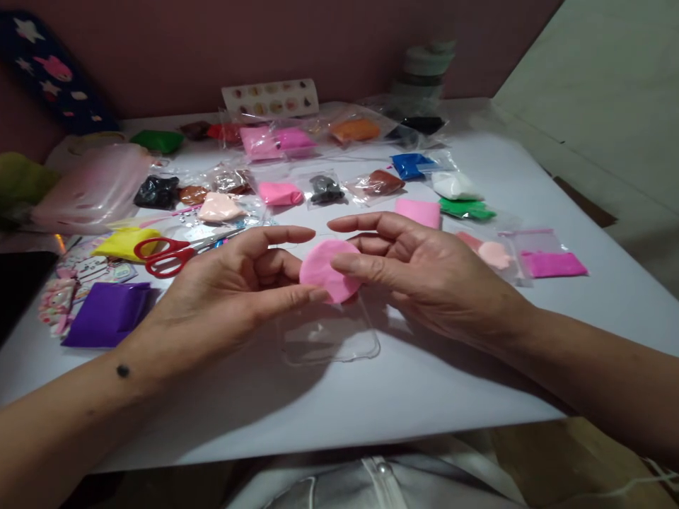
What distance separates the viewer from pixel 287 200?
0.255 metres

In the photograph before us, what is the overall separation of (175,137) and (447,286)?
43.3 centimetres

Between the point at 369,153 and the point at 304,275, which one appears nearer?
the point at 304,275

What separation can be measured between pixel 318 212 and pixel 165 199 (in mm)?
182

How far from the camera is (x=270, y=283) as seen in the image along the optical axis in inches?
6.26

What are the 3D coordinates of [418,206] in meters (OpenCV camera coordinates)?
(0.080, -0.066, 0.249)

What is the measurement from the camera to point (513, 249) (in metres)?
0.243

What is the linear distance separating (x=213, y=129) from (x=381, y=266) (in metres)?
0.370

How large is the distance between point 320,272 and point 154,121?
1.671 ft

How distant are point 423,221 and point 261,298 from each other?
0.603 ft

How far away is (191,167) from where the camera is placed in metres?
0.295

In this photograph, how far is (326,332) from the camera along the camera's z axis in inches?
7.34

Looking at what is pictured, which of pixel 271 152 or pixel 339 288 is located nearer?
pixel 339 288

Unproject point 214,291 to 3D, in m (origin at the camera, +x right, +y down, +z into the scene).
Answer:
(-0.062, 0.025, 0.104)

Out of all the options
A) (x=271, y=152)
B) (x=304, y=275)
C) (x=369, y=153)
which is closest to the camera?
(x=304, y=275)

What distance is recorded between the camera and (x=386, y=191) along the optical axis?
0.918 feet

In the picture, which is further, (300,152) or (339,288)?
(300,152)

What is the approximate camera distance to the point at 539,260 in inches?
9.85

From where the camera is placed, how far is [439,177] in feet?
0.961

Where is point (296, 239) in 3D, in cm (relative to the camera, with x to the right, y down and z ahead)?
(-3.1, -1.4, 15.3)

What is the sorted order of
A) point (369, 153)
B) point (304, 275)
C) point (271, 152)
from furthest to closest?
point (369, 153) → point (271, 152) → point (304, 275)

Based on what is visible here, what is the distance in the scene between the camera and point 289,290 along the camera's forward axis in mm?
129

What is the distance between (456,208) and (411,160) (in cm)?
11.0
